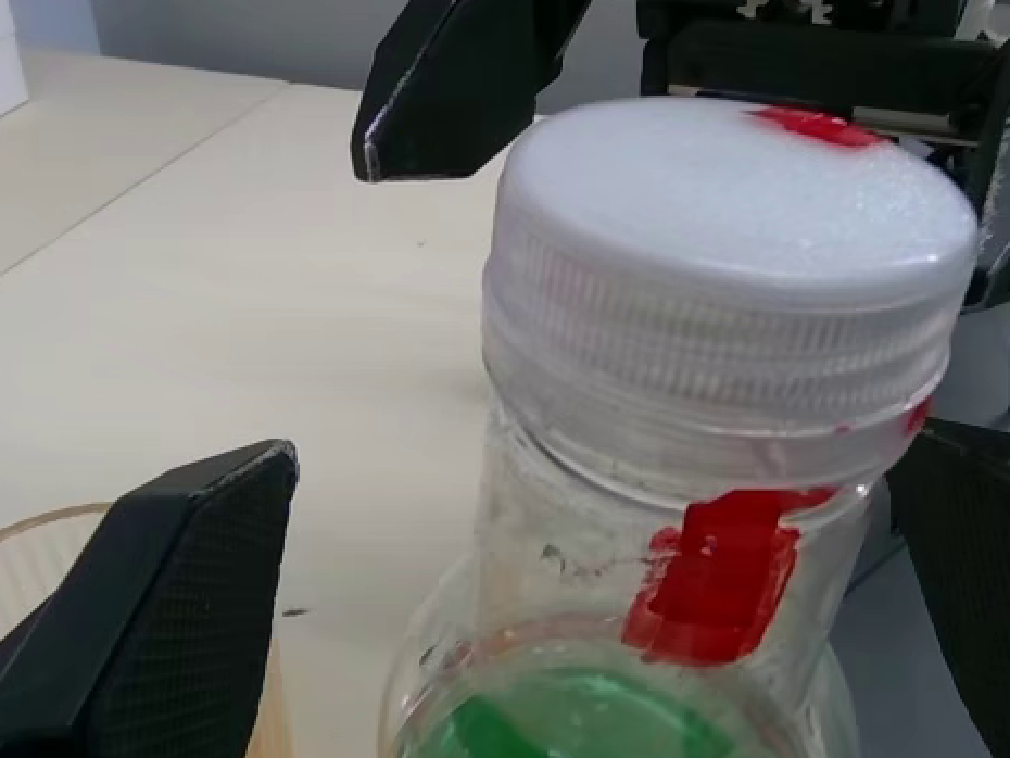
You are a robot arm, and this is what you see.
From this photo, how wide is the white cap? Roughly is fine. Tell me briefly.

For the white cap, the width is 0.04 m.

Let me know the depth of the white cap. Roughly is fine. Tell me briefly.

Seen from the camera, the white cap lies at a depth of 0.06 m.

